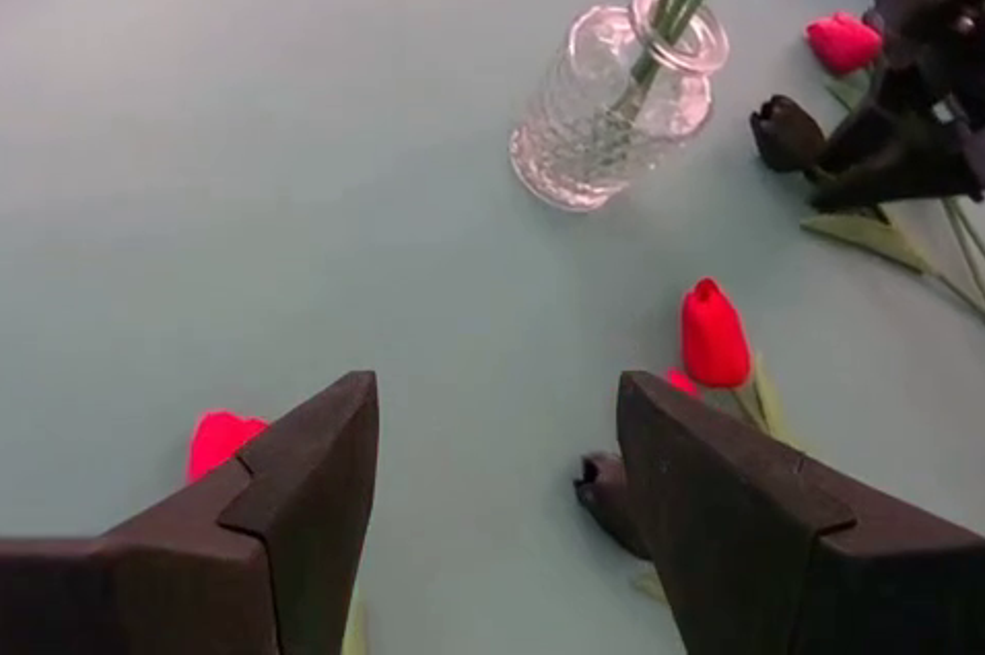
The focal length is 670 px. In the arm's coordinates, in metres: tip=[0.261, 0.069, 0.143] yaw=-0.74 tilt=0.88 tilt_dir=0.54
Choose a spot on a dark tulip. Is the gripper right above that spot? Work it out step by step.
Dark tulip: at (602, 483)
Where the gripper would land: (336, 532)
Offset right in the picture ~ 0.097 m
Offset up in the picture ~ 0.018 m
Picture right, in the arm's axes = (cos(yaw), sin(yaw)) = (cos(-0.74), sin(-0.74)) = (0.738, -0.674)
Picture up, in the arm's axes = (-sin(yaw), cos(yaw)) = (0.674, 0.738)
Move = offset right * picture right + offset up * picture up = 0.097 * (0.738, -0.674) + 0.018 * (0.674, 0.738) = (0.084, -0.052) m
Target = tip + move = (0.261, 0.069) + (0.084, -0.052) = (0.345, 0.017) m
Distance to move = sqrt(0.084**2 + (-0.052)**2) = 0.099 m
Lined up (within 0.02 m)? 0.099 >= 0.02, so no
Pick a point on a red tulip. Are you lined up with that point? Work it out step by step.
Red tulip: at (718, 355)
Where the gripper would land: (336, 532)
Offset right in the picture ~ 0.163 m
Offset up in the picture ~ 0.078 m
Picture right, in the arm's axes = (cos(yaw), sin(yaw)) = (cos(-0.74), sin(-0.74)) = (0.738, -0.674)
Picture up, in the arm's axes = (-sin(yaw), cos(yaw)) = (0.674, 0.738)
Move = offset right * picture right + offset up * picture up = 0.163 * (0.738, -0.674) + 0.078 * (0.674, 0.738) = (0.173, -0.052) m
Target = tip + move = (0.261, 0.069) + (0.173, -0.052) = (0.434, 0.017) m
Distance to move = sqrt(0.173**2 + (-0.052)**2) = 0.181 m
Lined up (within 0.02 m)? 0.181 >= 0.02, so no
